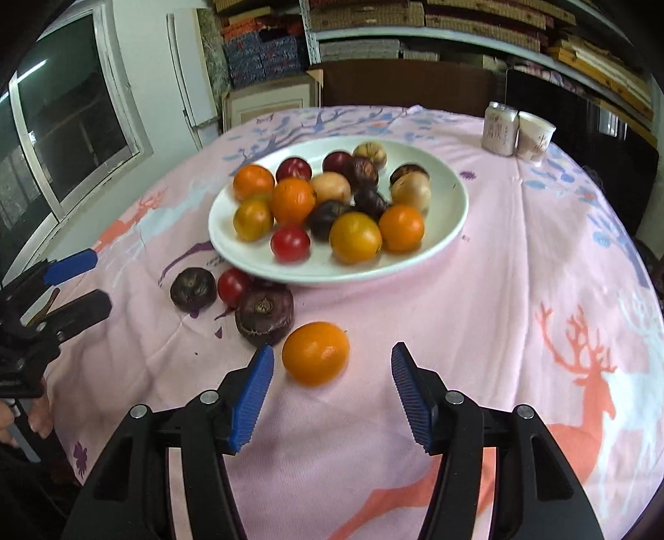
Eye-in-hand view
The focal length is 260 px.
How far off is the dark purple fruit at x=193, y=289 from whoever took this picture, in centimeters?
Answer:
18.9
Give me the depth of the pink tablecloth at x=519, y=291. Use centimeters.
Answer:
16.8
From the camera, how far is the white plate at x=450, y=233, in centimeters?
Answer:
17.3
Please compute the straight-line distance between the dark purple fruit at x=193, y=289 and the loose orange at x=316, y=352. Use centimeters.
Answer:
12.3
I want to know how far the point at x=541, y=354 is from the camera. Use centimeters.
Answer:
13.4
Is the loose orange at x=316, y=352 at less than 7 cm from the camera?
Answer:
No.
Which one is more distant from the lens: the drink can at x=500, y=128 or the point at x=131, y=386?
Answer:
drink can at x=500, y=128
